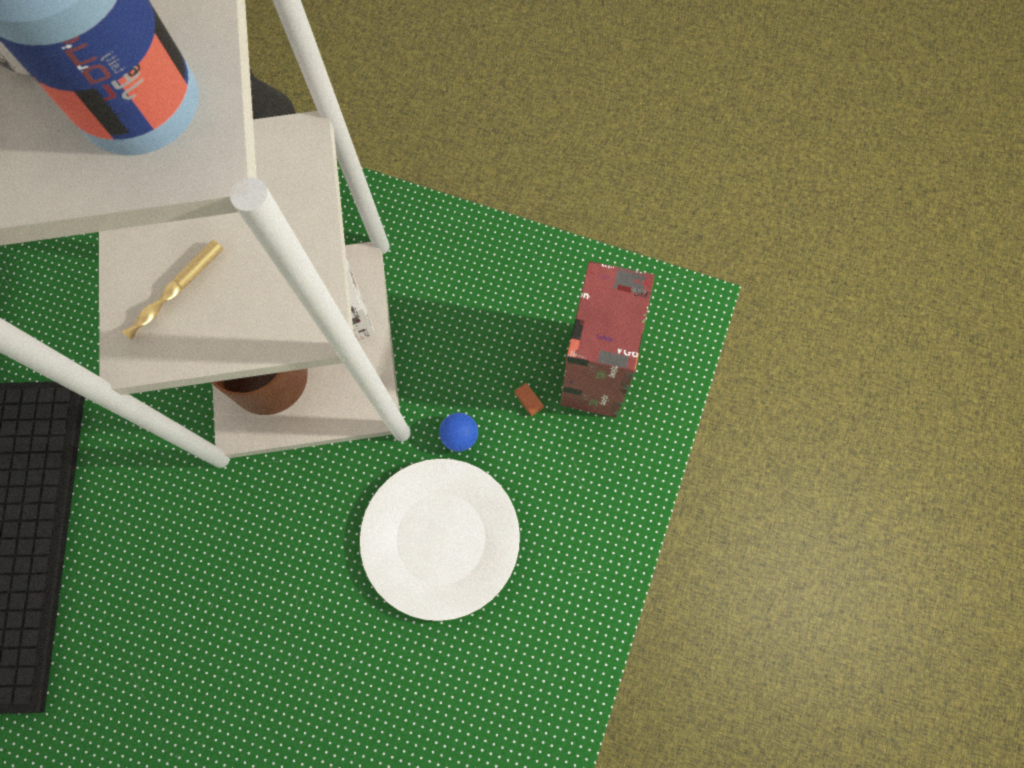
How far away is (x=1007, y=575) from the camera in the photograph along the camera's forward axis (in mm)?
1691

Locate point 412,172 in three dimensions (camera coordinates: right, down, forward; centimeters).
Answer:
(-23.3, -49.5, 197.6)

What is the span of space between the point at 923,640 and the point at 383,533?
1.250 metres

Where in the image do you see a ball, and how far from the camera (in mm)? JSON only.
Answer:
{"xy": [458, 432], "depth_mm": 916}

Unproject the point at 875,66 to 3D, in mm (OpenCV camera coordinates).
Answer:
(874, -763, 2031)

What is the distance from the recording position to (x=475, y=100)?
2.028m

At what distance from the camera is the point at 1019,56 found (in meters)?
2.031

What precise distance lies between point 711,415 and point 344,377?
1.038m

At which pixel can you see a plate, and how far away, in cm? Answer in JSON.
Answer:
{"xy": [439, 539], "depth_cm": 92.2}

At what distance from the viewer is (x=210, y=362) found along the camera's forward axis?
0.692 m

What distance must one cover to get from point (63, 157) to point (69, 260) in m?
0.659

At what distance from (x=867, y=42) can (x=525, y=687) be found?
72.59 inches

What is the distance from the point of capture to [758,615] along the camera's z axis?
66.11 inches

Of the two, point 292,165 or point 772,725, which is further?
point 772,725

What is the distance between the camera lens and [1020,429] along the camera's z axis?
1.774m

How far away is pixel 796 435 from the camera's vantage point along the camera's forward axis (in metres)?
1.780

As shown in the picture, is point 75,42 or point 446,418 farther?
point 446,418

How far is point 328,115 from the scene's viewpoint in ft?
2.461

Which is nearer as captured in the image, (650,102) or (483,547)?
(483,547)
